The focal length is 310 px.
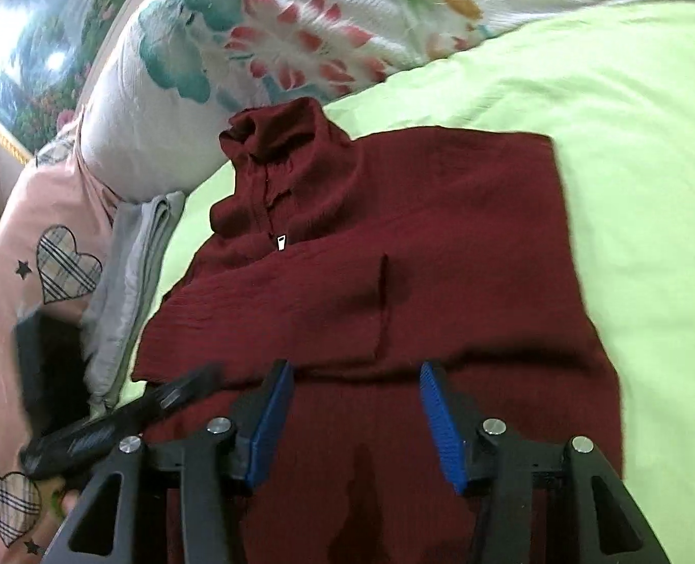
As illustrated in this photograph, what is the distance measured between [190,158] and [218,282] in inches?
13.72

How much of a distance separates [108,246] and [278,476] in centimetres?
77.8

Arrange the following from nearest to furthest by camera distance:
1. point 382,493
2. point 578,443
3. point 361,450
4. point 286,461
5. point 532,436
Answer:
point 578,443 → point 532,436 → point 382,493 → point 361,450 → point 286,461

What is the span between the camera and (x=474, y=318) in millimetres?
161

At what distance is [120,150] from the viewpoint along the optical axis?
1.671 feet

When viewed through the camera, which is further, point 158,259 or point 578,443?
point 158,259

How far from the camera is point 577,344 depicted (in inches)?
4.48

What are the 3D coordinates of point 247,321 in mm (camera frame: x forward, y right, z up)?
(281, -94, -36)

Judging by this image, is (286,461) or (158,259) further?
(158,259)

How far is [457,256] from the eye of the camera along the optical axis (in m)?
0.189

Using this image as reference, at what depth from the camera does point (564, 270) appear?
13.4cm

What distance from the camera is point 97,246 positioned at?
619 millimetres

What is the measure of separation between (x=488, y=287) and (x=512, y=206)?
0.201 feet

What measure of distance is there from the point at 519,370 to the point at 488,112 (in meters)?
0.224

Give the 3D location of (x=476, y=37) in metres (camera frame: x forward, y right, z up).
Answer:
(0.284, 0.163, 0.317)

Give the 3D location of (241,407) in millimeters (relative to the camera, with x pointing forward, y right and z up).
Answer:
(87, -33, -38)

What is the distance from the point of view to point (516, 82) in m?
0.219

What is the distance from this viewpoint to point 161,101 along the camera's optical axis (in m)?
0.410

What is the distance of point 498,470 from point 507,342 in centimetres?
9.4

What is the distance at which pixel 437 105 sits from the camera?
0.911 feet

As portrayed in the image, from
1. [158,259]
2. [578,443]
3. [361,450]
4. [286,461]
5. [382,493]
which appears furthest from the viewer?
[158,259]

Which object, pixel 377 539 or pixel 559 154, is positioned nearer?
pixel 377 539

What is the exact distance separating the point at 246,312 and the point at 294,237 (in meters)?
0.087
